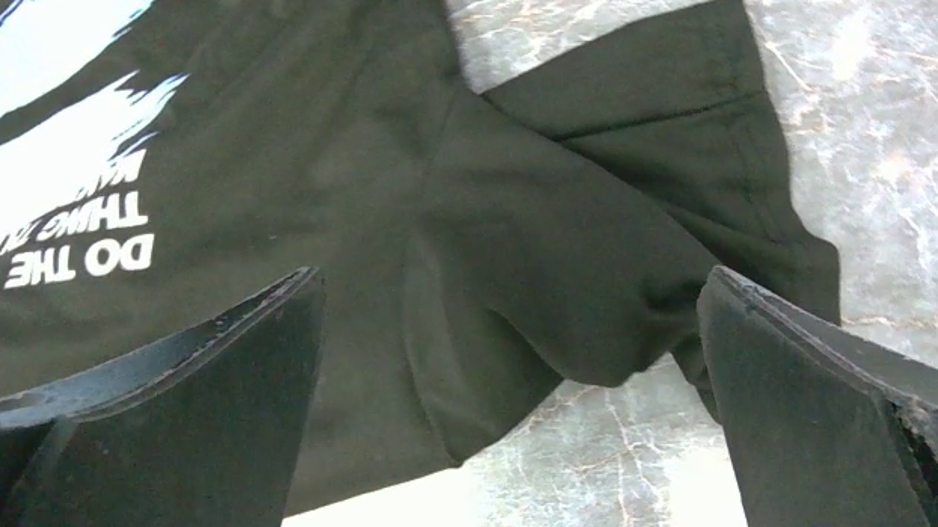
Operator: what's the side-to-side gap from the fingers to the T-shirt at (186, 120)
Robot: About 133 mm to the left.
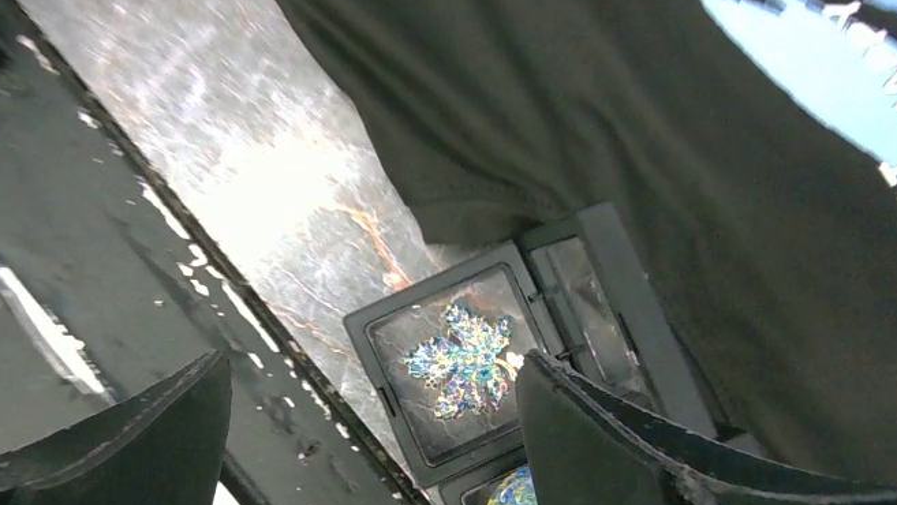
Operator: what's the side-to-side gap from the fingers to the case at (444, 337)
Robot: About 25 mm to the right.
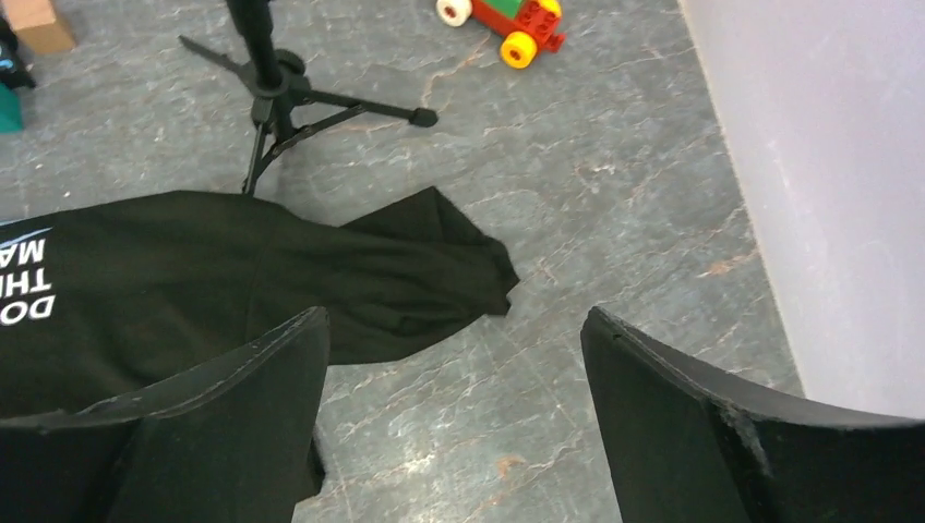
Operator: what's the side-to-side gap from the fingers to the black T-shirt at (148, 280)
Robot: About 180 mm to the left.
